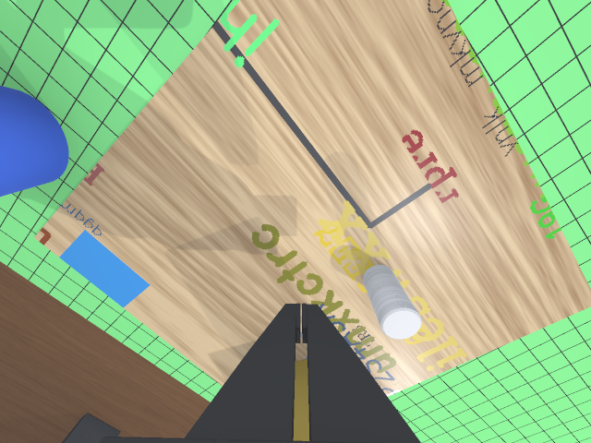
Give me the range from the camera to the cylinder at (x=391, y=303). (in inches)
Somewhere near 4.6 inches.
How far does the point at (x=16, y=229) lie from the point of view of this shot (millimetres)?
The camera is 154 millimetres from the point at (x=16, y=229).
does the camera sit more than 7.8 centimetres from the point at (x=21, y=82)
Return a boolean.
true
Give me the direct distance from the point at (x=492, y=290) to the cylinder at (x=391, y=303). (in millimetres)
Best guess: 89 millimetres.
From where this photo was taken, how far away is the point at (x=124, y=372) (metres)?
The depth is 1.272 metres.
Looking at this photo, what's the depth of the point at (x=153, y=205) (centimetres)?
Approximately 14.2 centimetres.
